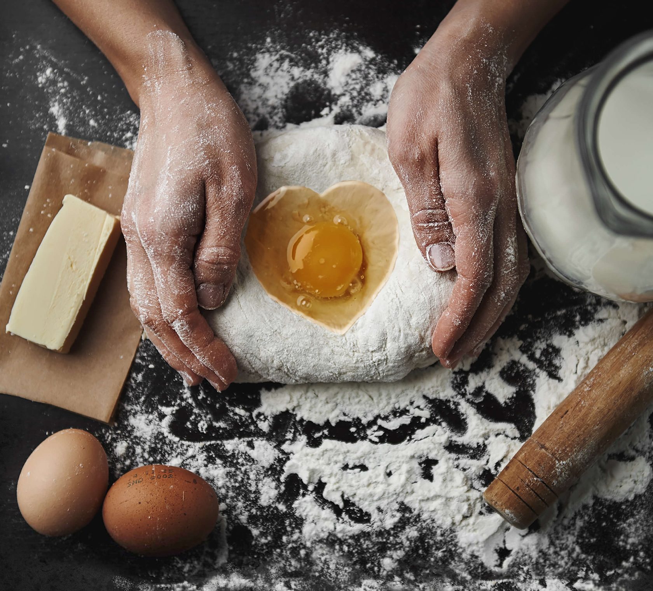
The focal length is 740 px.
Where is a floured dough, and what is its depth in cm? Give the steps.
Position in the image: (386, 315)
Endpoints: (333, 380), (335, 125)
Span in pixels = sqrt((335 - 333)**2 + (380 - 125)**2) = 255 px
Real span ~ 13.0 cm
Distance = focal length * real span / span in pixels = 740 * 13.0 / 255 = 37.7 cm
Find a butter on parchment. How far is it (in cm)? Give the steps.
Position in the image: (64, 276)
Endpoints: (34, 342), (95, 206)
Span in pixels = sqrt((95 - 34)**2 + (342 - 206)**2) = 149 px
Real span ~ 8.1 cm
Distance = focal length * real span / span in pixels = 740 * 8.1 / 149 = 40.2 cm
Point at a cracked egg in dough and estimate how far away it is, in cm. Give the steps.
Position in the image: (324, 250)
Endpoints: (247, 251), (396, 249)
Span in pixels = sqrt((396 - 247)**2 + (251 - 249)**2) = 149 px
Real span ~ 7.8 cm
Distance = focal length * real span / span in pixels = 740 * 7.8 / 149 = 38.7 cm
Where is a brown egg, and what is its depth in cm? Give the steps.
Position in the image: (159, 511)
Endpoints: (102, 513), (217, 507)
Span in pixels = sqrt((217 - 102)**2 + (513 - 507)**2) = 115 px
Real span ~ 5.8 cm
Distance = focal length * real span / span in pixels = 740 * 5.8 / 115 = 37.3 cm
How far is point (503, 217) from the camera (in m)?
0.366
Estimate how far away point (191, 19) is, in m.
0.421
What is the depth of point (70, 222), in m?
0.403
